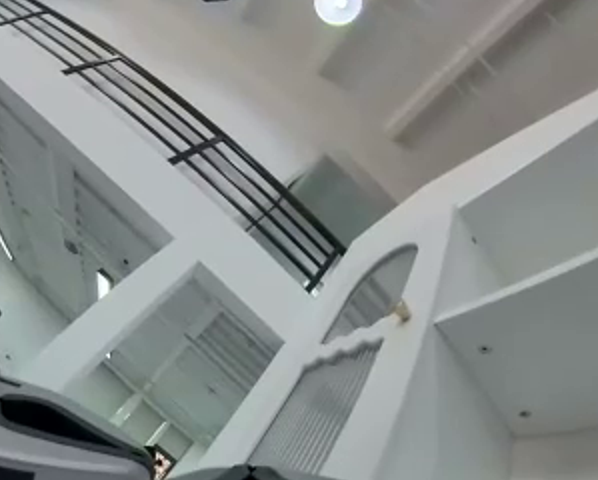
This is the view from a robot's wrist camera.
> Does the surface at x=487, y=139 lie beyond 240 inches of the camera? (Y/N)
N
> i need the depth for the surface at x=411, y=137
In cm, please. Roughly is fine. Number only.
422
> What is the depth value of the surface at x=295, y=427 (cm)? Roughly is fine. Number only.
34
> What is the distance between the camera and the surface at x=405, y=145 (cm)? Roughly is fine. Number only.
432
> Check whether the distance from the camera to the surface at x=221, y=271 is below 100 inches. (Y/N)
Y
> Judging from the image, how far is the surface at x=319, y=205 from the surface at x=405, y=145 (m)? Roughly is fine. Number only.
1.52
